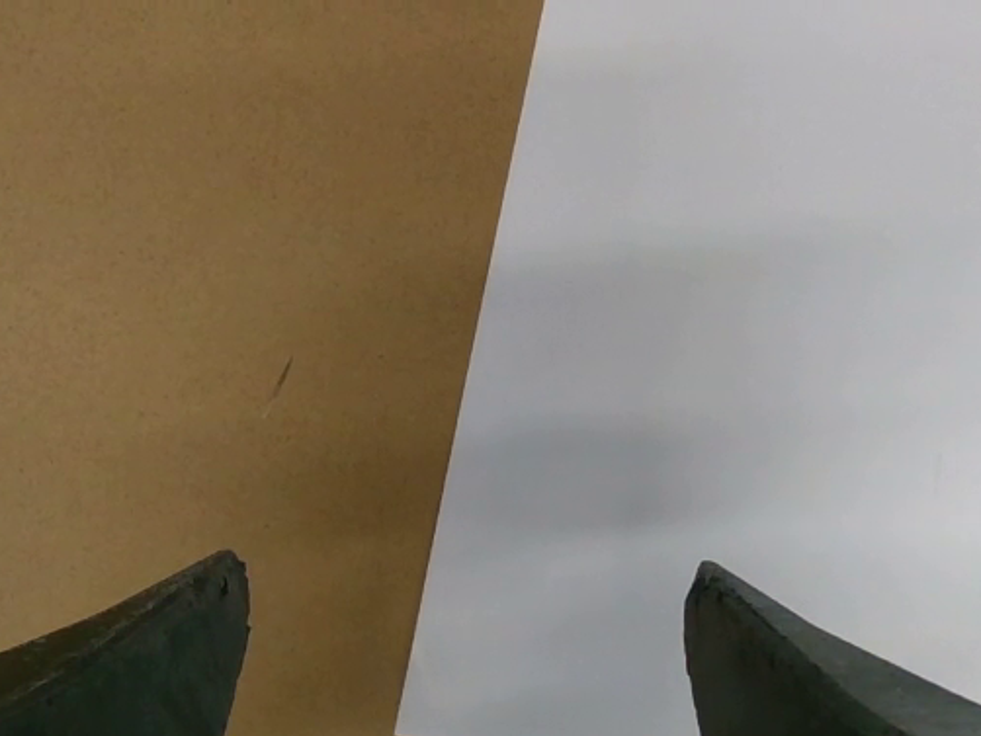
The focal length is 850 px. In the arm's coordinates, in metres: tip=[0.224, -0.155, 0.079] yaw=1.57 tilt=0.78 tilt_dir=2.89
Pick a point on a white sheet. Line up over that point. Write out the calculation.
White sheet: at (901, 352)
Where the gripper would land: (413, 507)
Offset right in the image ≈ 0.138 m
Offset up in the image ≈ 0.041 m
Image right, in the arm's axes = (cos(yaw), sin(yaw)) = (cos(1.57), sin(1.57)) = (0.001, 1.000)
Image up, in the arm's axes = (-sin(yaw), cos(yaw)) = (-1.000, 0.001)
Move = offset right * image right + offset up * image up = 0.138 * (0.001, 1.000) + 0.041 * (-1.000, 0.001) = (-0.041, 0.138) m
Target = tip + move = (0.224, -0.155) + (-0.041, 0.138) = (0.183, -0.017) m
Distance to move = sqrt((-0.041)^2 + 0.138^2) = 0.144 m
Lined up before the move (within 0.02 m)? 0.144 >= 0.02, so no
